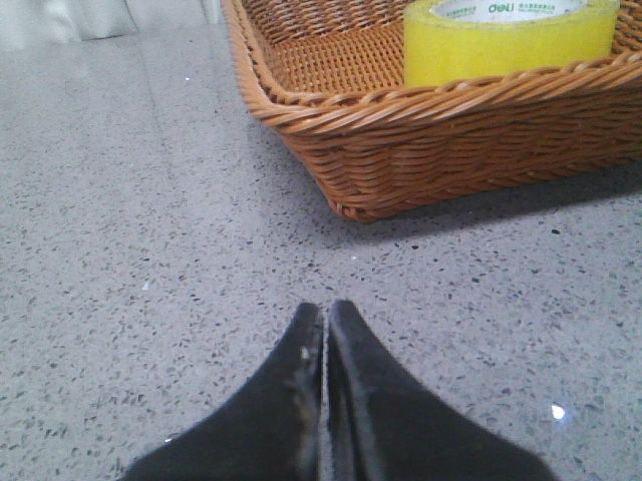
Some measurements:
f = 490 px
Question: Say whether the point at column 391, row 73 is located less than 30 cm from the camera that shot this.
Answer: No

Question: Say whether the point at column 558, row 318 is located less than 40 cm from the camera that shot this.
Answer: Yes

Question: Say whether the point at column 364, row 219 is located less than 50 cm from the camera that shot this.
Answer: Yes

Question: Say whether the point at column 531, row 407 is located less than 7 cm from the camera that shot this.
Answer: No

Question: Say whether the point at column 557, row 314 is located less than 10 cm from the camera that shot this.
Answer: No

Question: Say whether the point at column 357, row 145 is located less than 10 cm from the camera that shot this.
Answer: No

